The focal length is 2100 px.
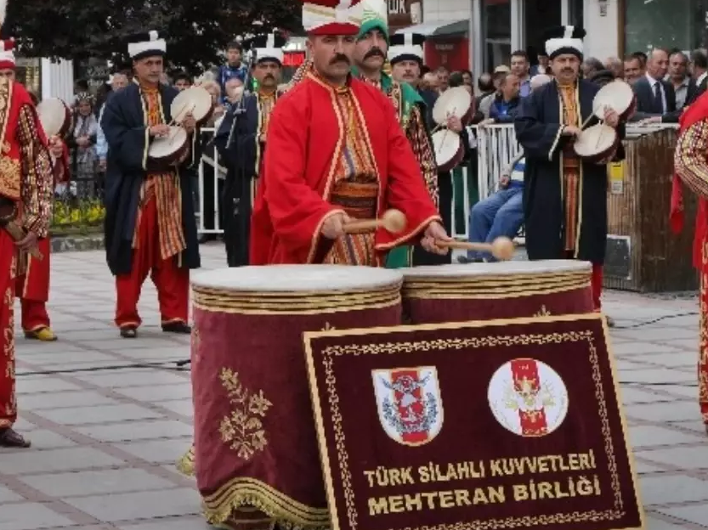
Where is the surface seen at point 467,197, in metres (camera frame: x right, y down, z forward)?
(0.88, -0.52, 16.27)

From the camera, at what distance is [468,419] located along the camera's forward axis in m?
6.63

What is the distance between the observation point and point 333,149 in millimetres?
7443

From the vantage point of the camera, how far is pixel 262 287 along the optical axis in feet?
21.7

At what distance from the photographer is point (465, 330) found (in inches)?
264

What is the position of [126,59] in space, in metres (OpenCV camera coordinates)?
(-2.36, -2.13, 21.71)

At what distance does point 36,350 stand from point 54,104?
193cm

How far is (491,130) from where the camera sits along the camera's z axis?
52.0ft

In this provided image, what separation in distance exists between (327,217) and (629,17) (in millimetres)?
14454

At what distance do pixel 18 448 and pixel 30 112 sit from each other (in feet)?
4.47

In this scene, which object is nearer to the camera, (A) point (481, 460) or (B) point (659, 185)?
(A) point (481, 460)

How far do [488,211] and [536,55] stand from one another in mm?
4641

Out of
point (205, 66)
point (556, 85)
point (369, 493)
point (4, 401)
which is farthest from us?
point (205, 66)

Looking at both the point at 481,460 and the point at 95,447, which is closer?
the point at 481,460

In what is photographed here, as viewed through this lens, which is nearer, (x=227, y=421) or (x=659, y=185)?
(x=227, y=421)

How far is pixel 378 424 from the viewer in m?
6.52

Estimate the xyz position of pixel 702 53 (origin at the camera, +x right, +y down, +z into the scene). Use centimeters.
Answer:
(264, -160, 1584)

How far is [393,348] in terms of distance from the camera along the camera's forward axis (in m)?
6.62

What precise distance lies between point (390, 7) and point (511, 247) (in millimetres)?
19040

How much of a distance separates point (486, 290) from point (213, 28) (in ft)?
53.5

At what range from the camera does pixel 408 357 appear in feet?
21.7

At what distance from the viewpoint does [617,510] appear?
673cm

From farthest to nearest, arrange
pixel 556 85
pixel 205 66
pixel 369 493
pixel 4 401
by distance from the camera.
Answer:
pixel 205 66 → pixel 556 85 → pixel 4 401 → pixel 369 493
